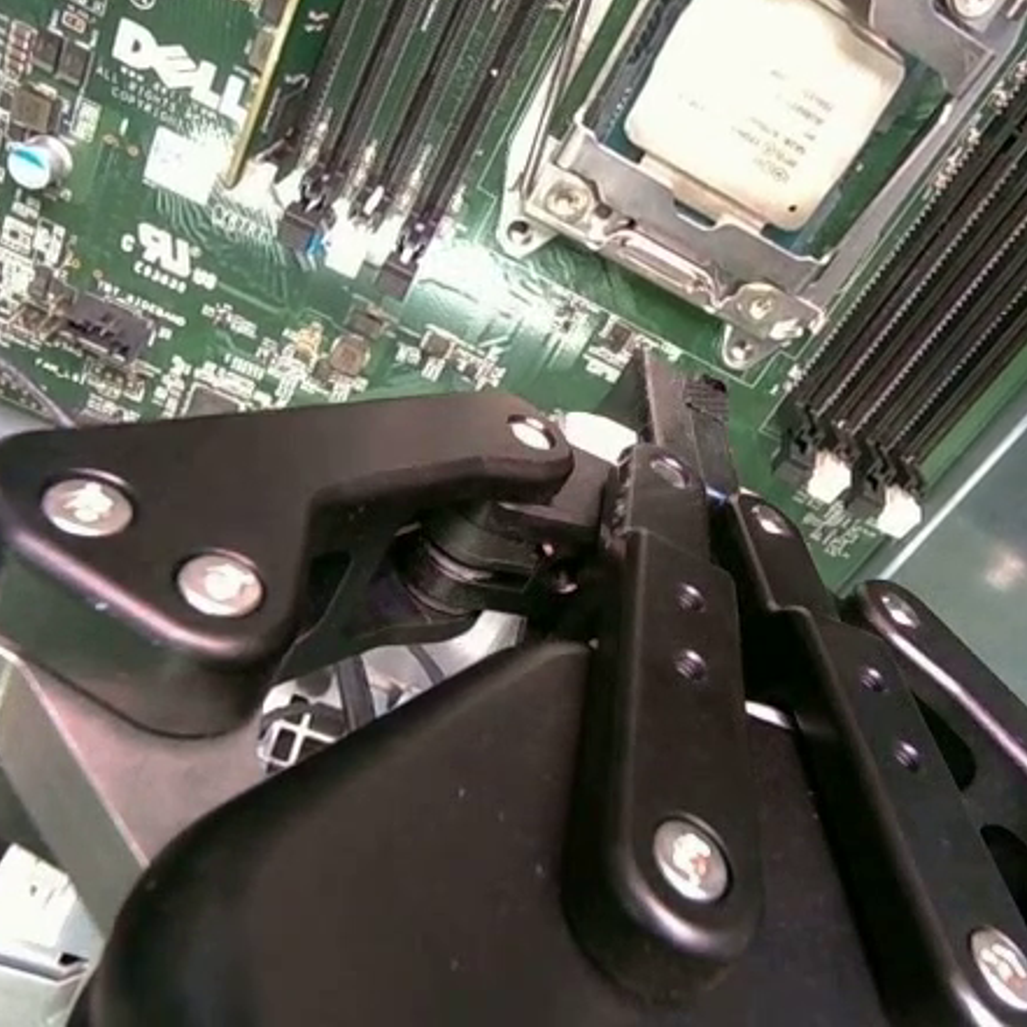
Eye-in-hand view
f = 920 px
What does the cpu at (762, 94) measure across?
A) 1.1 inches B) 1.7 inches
B
